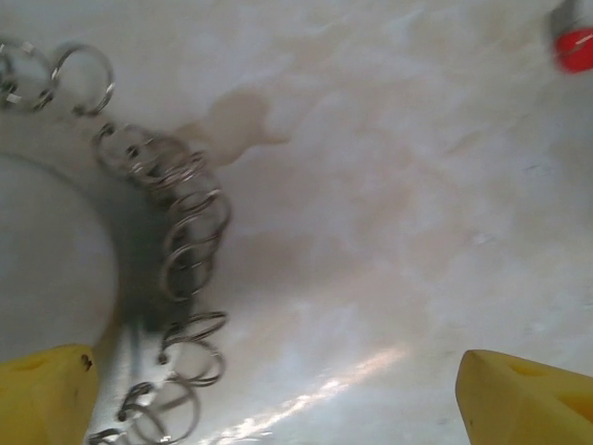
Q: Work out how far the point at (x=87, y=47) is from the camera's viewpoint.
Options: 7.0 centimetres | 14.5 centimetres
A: 14.5 centimetres
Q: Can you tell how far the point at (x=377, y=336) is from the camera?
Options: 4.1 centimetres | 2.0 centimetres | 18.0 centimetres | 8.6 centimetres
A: 18.0 centimetres
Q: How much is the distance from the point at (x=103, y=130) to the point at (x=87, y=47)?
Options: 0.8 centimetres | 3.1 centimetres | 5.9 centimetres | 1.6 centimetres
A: 3.1 centimetres
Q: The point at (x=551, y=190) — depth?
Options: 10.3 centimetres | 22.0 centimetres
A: 22.0 centimetres
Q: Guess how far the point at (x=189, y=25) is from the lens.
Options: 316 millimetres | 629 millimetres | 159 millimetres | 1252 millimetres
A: 159 millimetres
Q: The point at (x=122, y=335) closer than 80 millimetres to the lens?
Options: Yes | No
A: No
